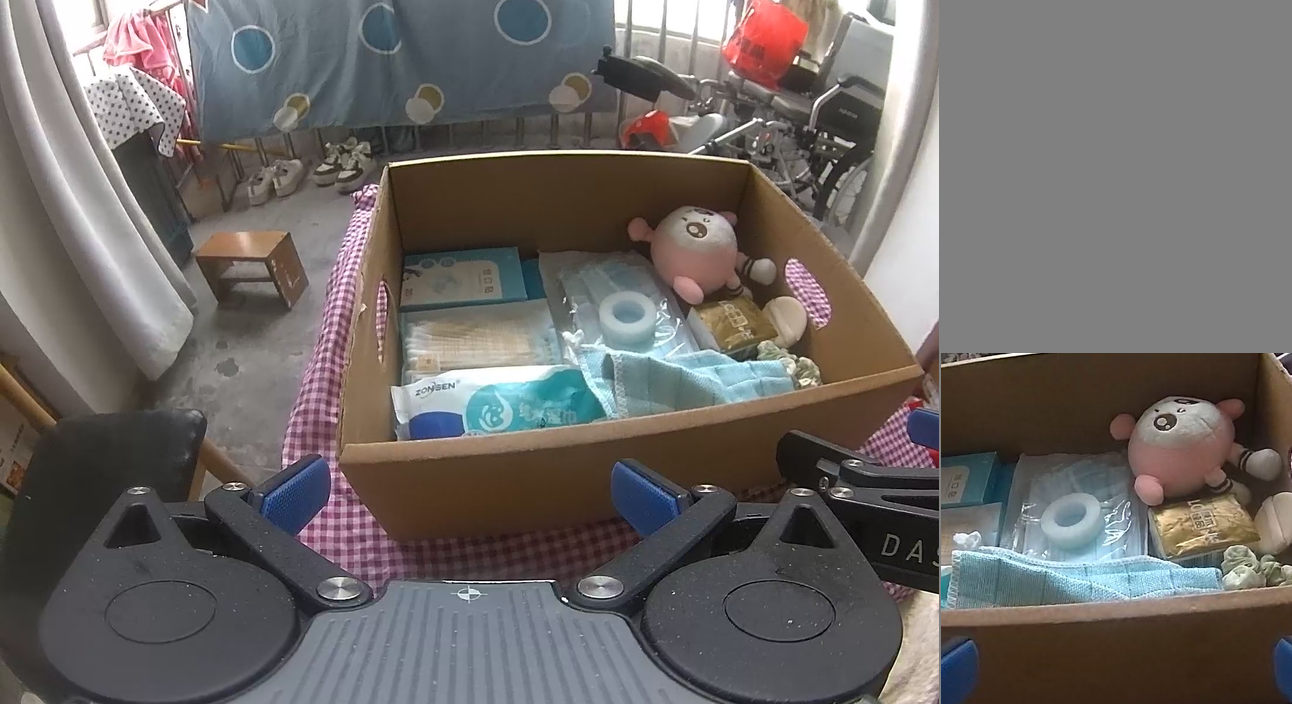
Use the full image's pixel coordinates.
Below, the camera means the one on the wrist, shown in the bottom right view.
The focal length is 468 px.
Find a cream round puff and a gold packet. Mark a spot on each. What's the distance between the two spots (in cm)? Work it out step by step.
Cream round puff: pixel (1281, 522), depth: about 34.9 cm
Gold packet: pixel (1204, 529), depth: about 34.8 cm
Offset in the image plane: about 6.2 cm
Depth offset = 34.9 - 34.8 = 0.1 cm
Straight-line distance = sqrt(offset in the image plane^2 + depth offset^2) = sqrt(6.2^2 + 0.1^2) = 6.2 cm
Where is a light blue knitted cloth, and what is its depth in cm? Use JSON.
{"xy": [1069, 581], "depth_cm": 26.5}
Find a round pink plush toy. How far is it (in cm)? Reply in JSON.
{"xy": [1181, 448], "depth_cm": 36.9}
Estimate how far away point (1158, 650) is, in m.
0.216
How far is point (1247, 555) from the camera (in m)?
0.331
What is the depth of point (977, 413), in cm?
42.2
